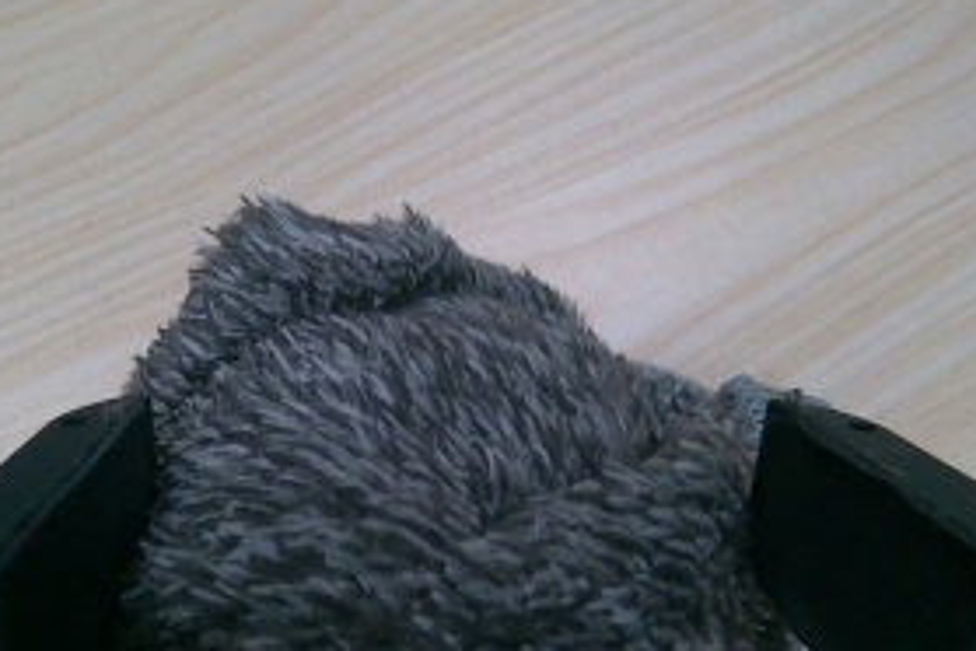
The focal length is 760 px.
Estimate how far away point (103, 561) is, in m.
0.081
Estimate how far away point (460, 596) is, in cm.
7.8
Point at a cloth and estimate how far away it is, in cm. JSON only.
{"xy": [456, 628], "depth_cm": 7.7}
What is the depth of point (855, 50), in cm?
18.5
